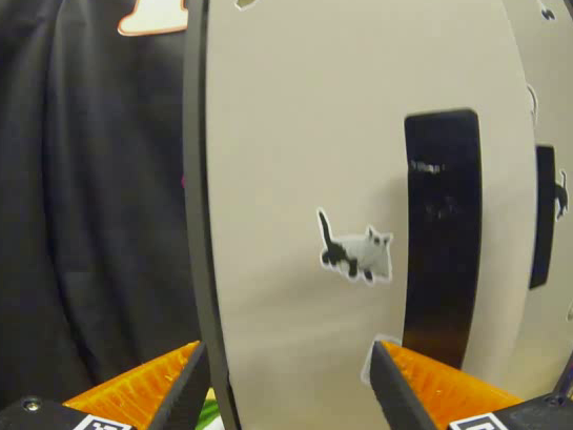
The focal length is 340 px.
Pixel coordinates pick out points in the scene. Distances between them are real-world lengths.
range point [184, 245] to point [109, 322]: 10.4 in
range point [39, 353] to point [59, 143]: 18.8 in
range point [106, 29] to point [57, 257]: 21.9 in
